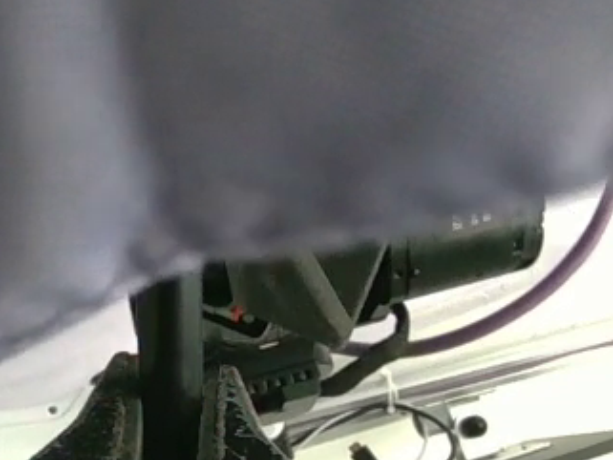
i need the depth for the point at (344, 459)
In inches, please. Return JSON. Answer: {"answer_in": 30.8}
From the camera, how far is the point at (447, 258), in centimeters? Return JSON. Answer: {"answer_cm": 27.2}
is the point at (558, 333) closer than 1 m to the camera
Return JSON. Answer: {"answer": true}
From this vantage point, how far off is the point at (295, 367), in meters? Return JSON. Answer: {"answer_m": 0.306}
